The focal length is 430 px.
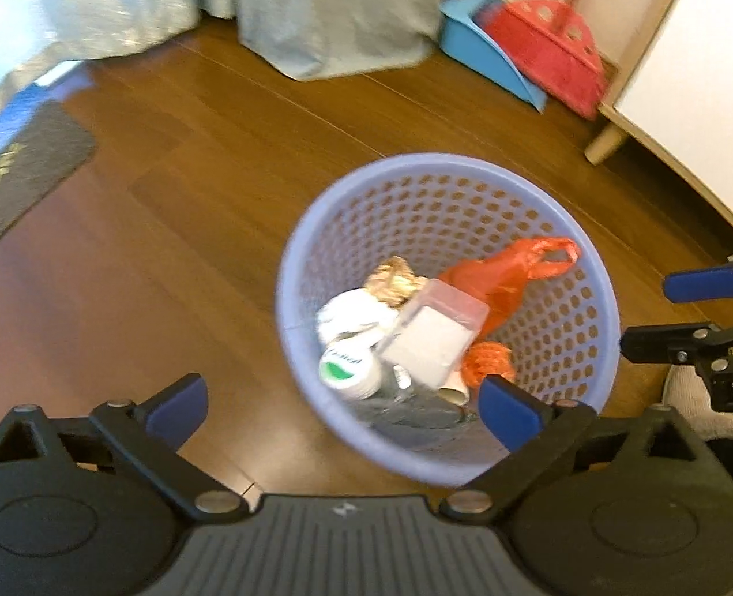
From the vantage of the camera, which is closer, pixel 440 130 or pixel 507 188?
pixel 507 188

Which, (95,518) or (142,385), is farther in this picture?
(142,385)

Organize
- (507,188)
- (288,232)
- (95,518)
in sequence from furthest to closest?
(288,232) > (507,188) > (95,518)

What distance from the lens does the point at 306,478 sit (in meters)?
0.399

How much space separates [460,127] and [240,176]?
1.179 ft

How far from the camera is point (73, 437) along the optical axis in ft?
0.240

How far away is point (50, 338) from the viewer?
1.379 ft

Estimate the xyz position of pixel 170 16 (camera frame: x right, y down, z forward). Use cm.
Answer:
(-37.3, -54.0, 63.1)

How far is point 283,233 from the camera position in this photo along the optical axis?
20.62 inches

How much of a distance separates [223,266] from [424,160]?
0.973 ft

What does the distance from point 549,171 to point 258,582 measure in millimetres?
714

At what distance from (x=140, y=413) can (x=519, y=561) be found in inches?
3.31

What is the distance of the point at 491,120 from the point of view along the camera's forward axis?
67.3cm

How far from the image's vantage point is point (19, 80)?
0.524 metres

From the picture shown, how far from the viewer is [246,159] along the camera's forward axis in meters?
0.571

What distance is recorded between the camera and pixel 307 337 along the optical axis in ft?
0.839

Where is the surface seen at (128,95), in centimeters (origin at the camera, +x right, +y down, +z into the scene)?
(-41.9, -35.7, 61.4)

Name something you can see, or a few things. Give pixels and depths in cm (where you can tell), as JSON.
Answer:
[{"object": "blue dustpan", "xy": [477, 45], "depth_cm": 67.2}, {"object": "clear plastic box", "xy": [437, 334]}, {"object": "gold wrapper", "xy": [394, 279]}, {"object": "white cap", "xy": [350, 369]}, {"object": "lavender perforated waste basket", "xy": [448, 161], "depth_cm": 30.1}, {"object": "orange plastic bag", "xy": [506, 276], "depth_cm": 29.8}]
